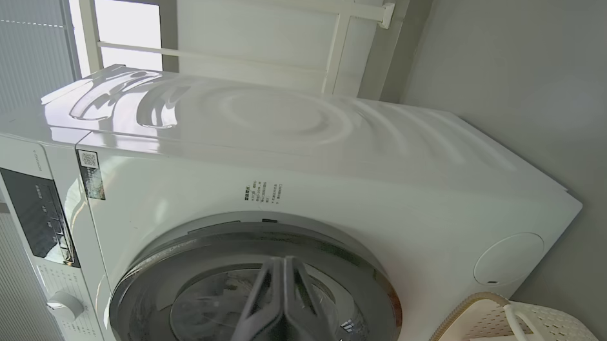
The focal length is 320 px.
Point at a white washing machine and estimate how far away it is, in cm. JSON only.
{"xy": [177, 176], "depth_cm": 40.4}
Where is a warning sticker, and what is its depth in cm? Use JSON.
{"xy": [263, 192], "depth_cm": 42.0}
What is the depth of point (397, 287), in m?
0.519
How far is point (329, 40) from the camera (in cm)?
115.8
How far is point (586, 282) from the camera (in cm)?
43.5
